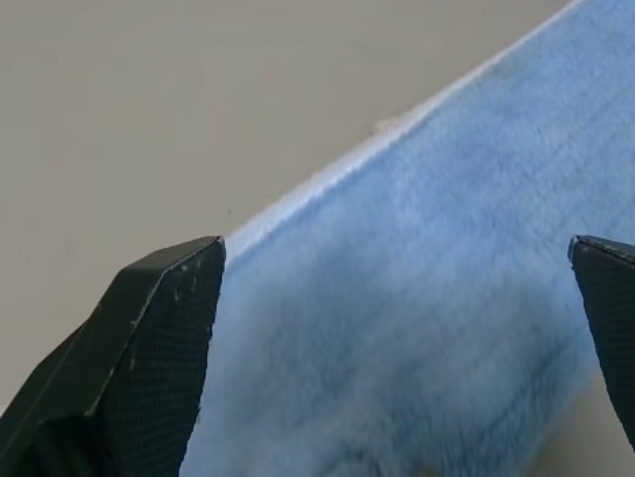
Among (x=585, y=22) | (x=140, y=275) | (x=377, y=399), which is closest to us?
(x=140, y=275)

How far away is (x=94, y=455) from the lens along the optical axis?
0.062m

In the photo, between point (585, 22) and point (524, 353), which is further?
point (585, 22)

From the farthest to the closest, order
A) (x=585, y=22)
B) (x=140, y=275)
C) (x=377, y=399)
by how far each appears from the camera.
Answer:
(x=585, y=22) > (x=377, y=399) > (x=140, y=275)

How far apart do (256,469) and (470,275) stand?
0.067 m

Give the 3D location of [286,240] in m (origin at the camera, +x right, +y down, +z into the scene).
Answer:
(-0.008, 0.000, 0.147)

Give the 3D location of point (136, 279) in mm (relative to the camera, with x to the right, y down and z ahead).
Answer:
(-25, 6, 77)

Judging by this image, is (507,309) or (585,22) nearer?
(507,309)

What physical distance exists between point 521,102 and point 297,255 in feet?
0.293

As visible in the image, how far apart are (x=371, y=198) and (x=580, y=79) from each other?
98 millimetres

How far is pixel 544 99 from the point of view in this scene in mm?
165

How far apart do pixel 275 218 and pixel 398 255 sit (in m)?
0.037

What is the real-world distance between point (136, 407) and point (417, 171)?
10.9cm

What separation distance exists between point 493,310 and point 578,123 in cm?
7.1

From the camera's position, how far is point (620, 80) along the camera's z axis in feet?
0.595

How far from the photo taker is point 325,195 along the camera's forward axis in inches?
6.07

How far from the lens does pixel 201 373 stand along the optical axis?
0.092 metres

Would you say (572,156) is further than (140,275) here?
Yes

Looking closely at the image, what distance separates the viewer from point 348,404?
0.417 ft

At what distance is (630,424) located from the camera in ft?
0.266

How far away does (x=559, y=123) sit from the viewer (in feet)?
0.517

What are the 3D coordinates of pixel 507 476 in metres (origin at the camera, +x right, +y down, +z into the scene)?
(0.040, 0.050, 0.112)

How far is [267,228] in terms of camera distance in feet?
0.498
